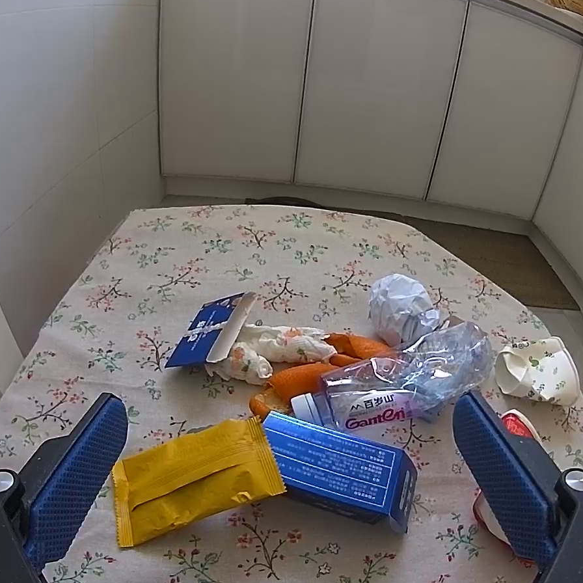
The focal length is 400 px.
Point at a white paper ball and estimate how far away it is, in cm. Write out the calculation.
Position in the image: (399, 308)
Endpoints: (374, 332), (425, 289)
Apparent size = √((425 - 374)² + (332 - 289)²) = 67 px
Real size ≈ 6.8 cm
Distance from the camera = focal length · real size / apparent size = 400 · 6.8 / 67 = 40.6 cm
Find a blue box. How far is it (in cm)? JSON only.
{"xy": [341, 466], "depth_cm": 25.9}
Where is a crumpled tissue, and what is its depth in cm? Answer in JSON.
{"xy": [280, 353], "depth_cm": 37.0}
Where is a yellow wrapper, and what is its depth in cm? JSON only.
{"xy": [191, 479], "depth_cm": 24.3}
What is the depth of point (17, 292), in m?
0.509
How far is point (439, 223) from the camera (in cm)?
121.6
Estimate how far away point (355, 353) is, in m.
0.383
